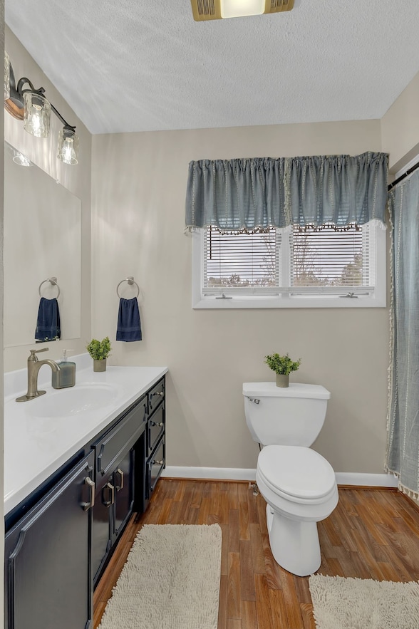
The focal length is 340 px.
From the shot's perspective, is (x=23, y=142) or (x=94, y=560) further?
(x=23, y=142)

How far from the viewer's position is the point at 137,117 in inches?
90.2

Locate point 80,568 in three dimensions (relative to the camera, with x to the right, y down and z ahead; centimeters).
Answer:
(-42, 83, 109)

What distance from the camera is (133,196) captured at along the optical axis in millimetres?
2477

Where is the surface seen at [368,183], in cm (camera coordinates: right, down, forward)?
(107, -88, 230)

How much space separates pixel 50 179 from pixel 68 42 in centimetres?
66

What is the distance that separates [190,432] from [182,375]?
42 centimetres

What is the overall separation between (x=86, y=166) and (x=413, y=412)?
106 inches

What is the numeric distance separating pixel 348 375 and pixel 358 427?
1.22 feet

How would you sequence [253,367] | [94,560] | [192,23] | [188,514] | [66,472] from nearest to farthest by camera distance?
1. [66,472]
2. [94,560]
3. [192,23]
4. [188,514]
5. [253,367]

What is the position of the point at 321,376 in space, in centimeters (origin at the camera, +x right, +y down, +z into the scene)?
(79, 44, 237)

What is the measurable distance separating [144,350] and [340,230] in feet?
5.41

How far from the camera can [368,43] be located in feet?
5.55

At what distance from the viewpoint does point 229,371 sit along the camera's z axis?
2423 millimetres

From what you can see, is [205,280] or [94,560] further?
[205,280]

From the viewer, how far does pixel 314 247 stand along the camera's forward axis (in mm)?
2420

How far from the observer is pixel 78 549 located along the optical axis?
1.07 m

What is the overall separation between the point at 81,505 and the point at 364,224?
91.1 inches

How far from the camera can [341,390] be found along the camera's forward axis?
236cm

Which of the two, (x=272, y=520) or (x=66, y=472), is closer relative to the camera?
(x=66, y=472)

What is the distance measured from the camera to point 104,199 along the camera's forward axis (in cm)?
250

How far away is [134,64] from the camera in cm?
182

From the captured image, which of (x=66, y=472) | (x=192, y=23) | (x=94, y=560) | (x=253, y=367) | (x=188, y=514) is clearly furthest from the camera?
(x=253, y=367)
